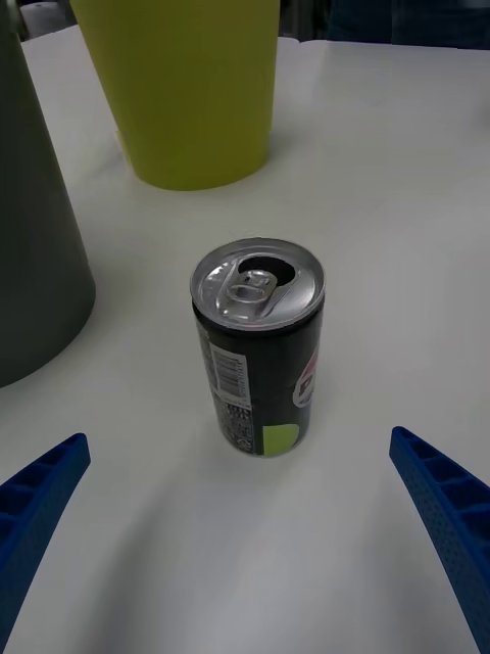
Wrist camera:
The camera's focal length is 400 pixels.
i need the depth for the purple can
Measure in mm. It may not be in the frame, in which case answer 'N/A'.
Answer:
N/A
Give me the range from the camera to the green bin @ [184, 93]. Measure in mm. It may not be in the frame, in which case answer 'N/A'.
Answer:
334
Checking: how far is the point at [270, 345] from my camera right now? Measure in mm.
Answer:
146
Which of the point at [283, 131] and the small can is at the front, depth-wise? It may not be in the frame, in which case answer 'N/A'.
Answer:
small can
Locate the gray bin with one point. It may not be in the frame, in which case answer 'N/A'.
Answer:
[31, 236]
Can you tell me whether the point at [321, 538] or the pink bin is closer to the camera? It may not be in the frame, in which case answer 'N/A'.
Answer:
N/A
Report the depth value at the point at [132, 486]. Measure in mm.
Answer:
209
